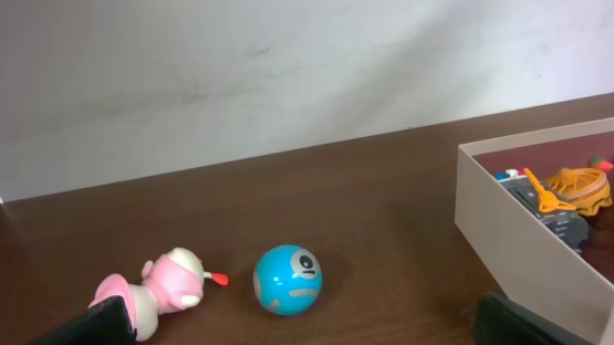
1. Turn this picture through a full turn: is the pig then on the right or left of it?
Left.
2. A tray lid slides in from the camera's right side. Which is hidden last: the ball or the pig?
The pig.
